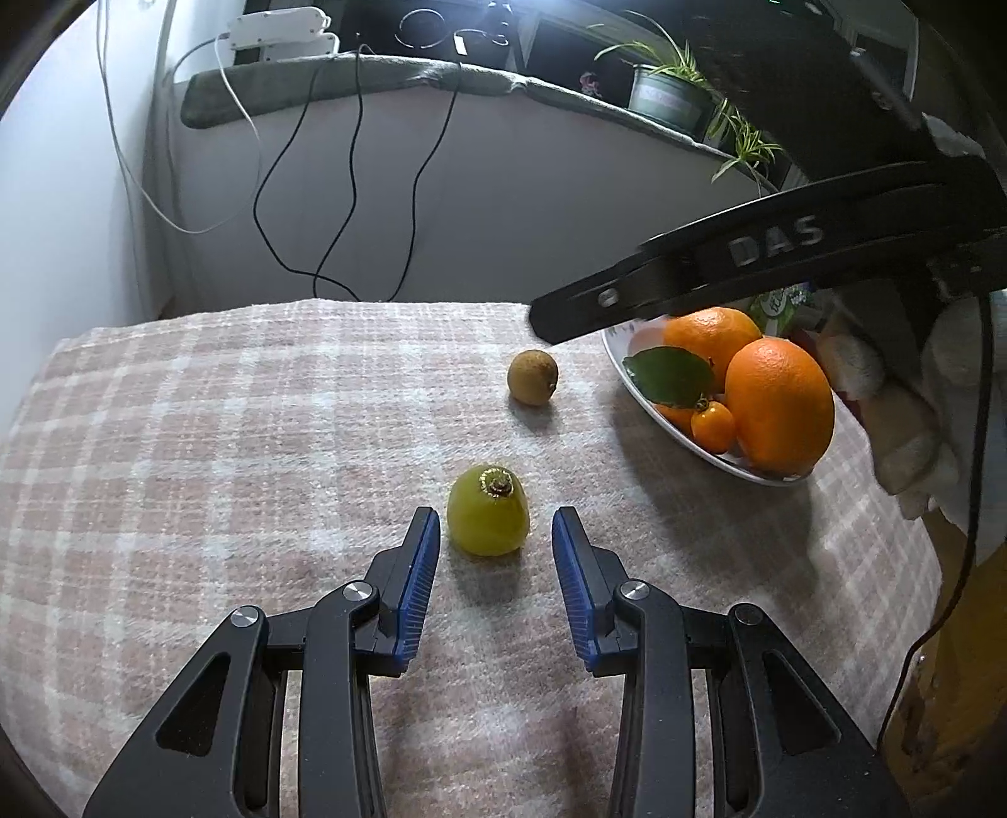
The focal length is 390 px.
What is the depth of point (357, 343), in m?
0.215
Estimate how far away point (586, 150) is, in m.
0.445
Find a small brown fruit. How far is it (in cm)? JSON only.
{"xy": [533, 373], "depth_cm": 19.7}
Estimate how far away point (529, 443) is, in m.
0.192
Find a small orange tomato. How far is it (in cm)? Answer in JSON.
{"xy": [715, 421], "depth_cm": 17.4}
